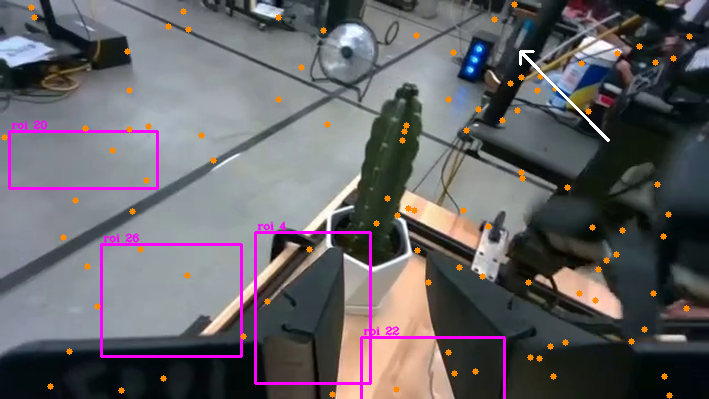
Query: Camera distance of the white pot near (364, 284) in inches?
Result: 20.9
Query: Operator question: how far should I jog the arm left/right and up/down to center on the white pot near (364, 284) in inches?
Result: left 0.1, down 9.4
